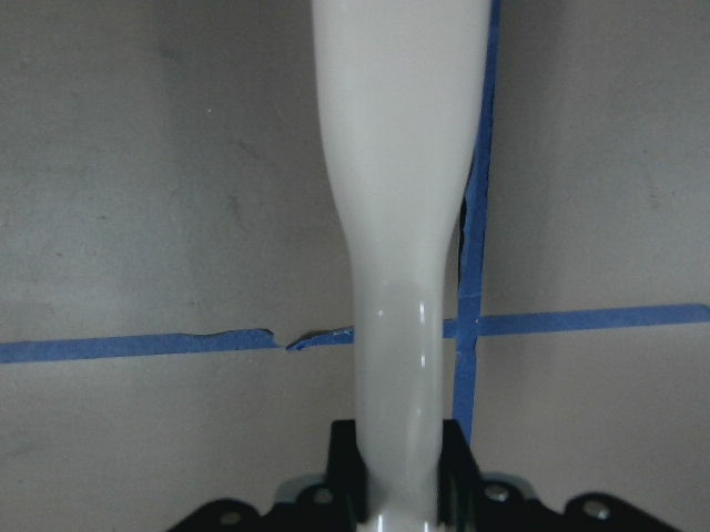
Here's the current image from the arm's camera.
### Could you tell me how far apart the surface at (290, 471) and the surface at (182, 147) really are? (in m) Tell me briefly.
About 0.162 m, straight-line.

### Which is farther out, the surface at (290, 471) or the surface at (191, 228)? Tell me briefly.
The surface at (290, 471) is more distant.

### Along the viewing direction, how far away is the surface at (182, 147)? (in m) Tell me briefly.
Estimated at 0.186 m.

